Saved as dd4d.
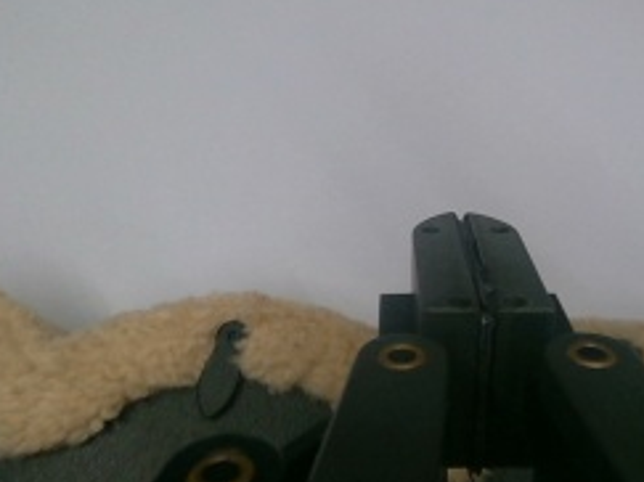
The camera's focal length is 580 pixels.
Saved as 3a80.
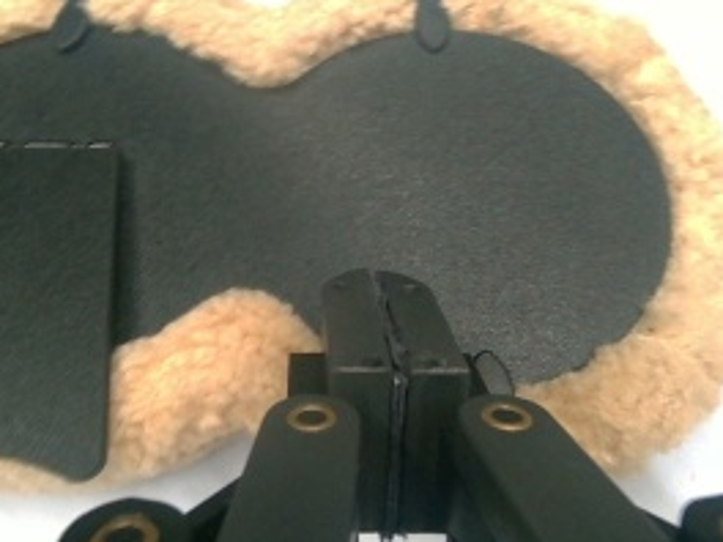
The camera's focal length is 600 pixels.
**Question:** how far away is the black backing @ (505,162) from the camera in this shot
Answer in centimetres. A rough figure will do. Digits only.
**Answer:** 13

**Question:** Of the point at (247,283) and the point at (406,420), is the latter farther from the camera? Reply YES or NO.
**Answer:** NO.

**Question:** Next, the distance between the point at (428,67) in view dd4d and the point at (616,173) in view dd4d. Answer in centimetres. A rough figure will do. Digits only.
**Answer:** 7

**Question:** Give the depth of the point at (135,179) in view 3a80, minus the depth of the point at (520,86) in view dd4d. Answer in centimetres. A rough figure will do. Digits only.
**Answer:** -6

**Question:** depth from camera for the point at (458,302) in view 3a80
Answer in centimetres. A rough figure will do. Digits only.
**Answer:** 11

